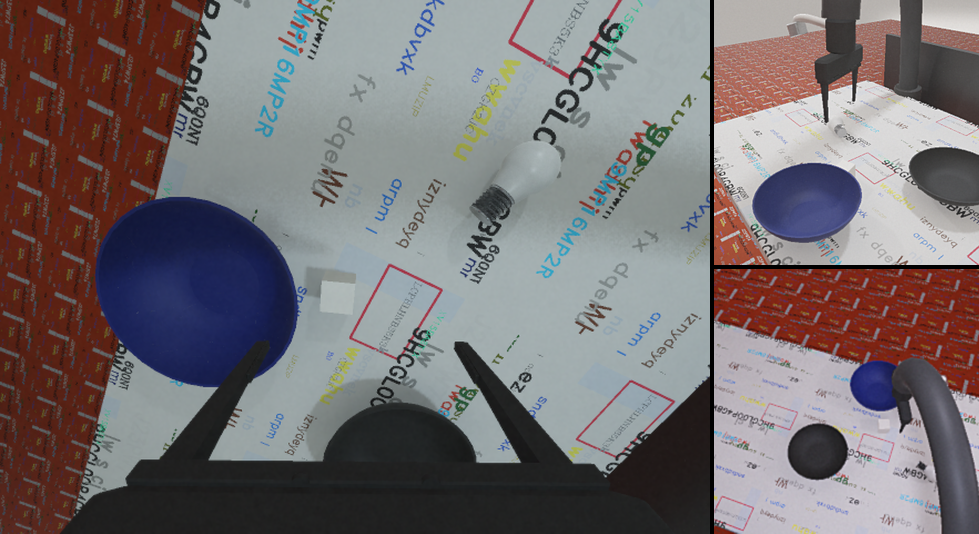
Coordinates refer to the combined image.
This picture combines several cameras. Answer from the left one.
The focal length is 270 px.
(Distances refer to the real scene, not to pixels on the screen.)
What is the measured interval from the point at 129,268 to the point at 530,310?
40.5 centimetres

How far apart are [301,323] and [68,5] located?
1.266m

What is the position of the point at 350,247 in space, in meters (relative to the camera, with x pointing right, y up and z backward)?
(-0.005, 0.020, -0.278)

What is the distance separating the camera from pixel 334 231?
0.897 feet

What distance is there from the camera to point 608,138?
24.2cm

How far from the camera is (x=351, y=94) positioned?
0.240m

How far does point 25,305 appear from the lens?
1.100m

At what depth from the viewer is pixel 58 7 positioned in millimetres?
816

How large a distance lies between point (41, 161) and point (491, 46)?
1.409m

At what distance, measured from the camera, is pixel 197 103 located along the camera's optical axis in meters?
0.246

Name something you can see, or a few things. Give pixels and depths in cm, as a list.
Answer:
- block (337, 292): 25.8 cm
- bulb (519, 179): 21.9 cm
- bowl (194, 289): 29.2 cm

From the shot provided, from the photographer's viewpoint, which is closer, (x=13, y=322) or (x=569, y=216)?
(x=569, y=216)

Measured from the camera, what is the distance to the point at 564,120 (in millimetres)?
239

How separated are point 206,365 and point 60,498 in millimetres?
2077

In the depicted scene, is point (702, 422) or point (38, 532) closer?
point (702, 422)

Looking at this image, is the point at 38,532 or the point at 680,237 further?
the point at 38,532

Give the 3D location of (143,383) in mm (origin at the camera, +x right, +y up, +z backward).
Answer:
(-261, -144, -334)

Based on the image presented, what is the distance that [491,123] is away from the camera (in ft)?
0.795
